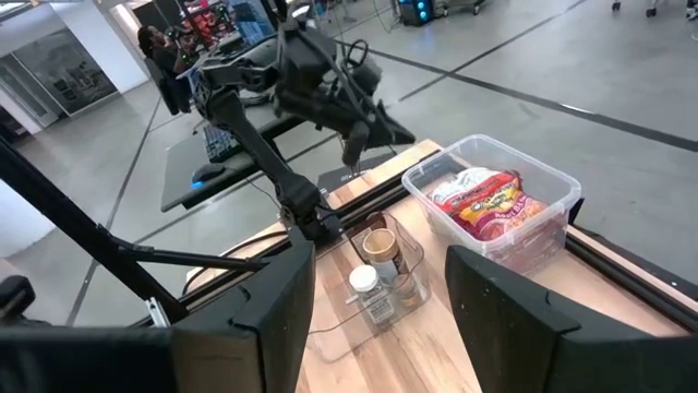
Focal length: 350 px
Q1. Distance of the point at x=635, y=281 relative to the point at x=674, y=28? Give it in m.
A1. Roughly 3.234 meters.

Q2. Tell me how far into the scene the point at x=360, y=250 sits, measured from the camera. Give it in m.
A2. I'd estimate 0.645 meters.

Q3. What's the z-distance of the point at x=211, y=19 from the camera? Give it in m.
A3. Close to 4.369 meters.

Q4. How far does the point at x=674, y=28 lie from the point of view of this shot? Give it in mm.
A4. I'd say 2633 millimeters.

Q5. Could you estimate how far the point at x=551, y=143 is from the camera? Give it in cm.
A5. Around 217.1 centimeters.

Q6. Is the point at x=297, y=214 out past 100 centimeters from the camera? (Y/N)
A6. N

